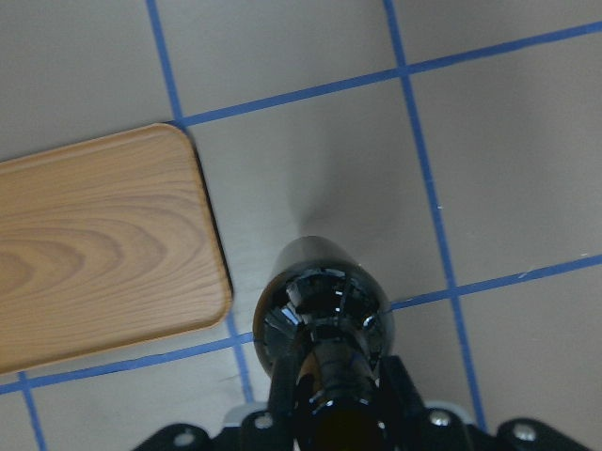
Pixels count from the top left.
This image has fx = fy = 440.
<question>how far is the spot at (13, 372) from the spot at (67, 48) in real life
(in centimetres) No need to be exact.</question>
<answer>36 centimetres.</answer>
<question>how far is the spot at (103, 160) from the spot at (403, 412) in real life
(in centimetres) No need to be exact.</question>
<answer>44 centimetres.</answer>
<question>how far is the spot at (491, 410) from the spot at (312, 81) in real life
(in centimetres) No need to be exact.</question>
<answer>41 centimetres.</answer>
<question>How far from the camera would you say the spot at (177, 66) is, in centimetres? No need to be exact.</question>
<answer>46 centimetres.</answer>
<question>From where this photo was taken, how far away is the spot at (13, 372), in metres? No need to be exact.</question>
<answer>0.48 metres.</answer>
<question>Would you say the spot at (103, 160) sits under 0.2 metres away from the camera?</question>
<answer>No.</answer>
